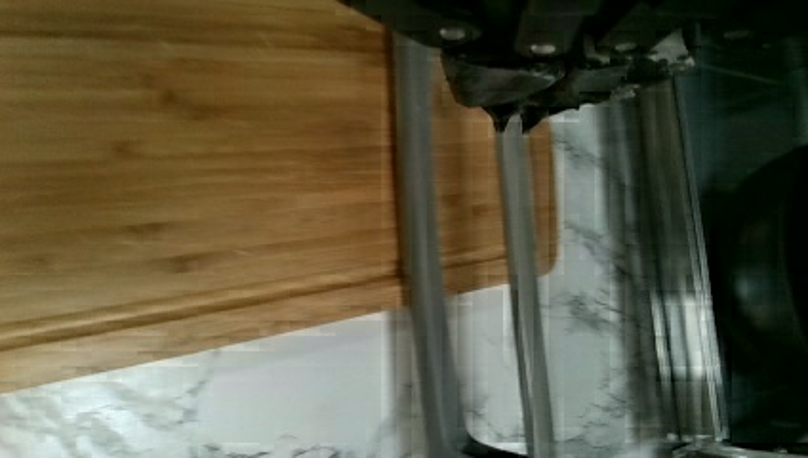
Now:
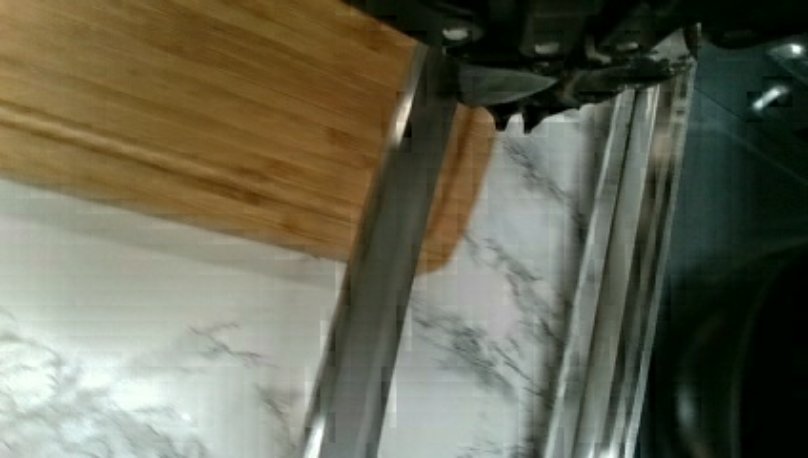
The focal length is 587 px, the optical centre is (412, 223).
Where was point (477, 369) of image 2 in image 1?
[589, 322]
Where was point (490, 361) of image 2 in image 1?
[595, 312]
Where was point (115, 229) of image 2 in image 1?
[336, 340]
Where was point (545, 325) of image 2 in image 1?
[619, 268]
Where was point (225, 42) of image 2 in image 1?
[361, 164]
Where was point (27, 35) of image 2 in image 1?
[236, 229]
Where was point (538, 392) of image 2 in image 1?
[629, 319]
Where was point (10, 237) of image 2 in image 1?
[275, 381]
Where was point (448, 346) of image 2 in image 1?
[568, 315]
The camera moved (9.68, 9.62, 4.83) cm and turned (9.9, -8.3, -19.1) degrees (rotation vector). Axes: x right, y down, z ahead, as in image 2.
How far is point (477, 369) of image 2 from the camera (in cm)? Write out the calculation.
Match in image 1: (589, 322)
Lens distortion: small
With the camera's turn undone = (589, 322) rotated by (-9.9, 8.3, 19.1) degrees = (632, 512)
Parallax in x = 632 − 477 = 155 px
Pixels from centre = 632 − 412 = 220 px
Depth = (focal length × move right − pixels from centre × move ahead) ÷ parallax = (587 × 9.68 − 220 × 4.83) ÷ 155 = (5682.16 − 1062.6) ÷ 155 = 4619.56 ÷ 155 = 29.8 cm
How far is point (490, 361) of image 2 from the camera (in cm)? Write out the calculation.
Match in image 1: (595, 312)
Lens distortion: small
With the camera's turn undone = (595, 312) rotated by (-9.9, 8.3, 19.1) degrees = (642, 504)
Parallax in x = 642 − 490 = 152 px
Pixels from centre = 642 − 412 = 230 px
Depth = (focal length × move right − pixels from centre × move ahead) ÷ parallax = (587 × 9.68 − 230 × 4.83) ÷ 152 = (5682.16 − 1110.9) ÷ 152 = 4571.26 ÷ 152 = 30.1 cm
